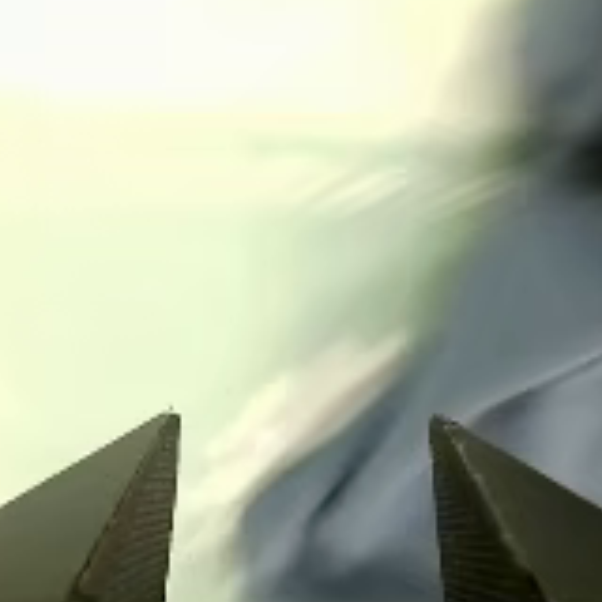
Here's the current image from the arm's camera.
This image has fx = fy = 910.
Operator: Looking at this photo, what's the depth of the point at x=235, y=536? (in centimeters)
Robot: 30.7cm.
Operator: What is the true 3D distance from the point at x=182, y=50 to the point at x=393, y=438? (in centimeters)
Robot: 15.2cm.
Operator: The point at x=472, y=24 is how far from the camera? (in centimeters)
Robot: 26.1cm.
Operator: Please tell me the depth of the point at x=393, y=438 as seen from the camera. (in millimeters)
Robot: 314mm.
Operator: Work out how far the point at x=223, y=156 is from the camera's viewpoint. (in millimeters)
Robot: 249mm.
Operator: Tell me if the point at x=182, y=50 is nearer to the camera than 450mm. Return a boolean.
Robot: True
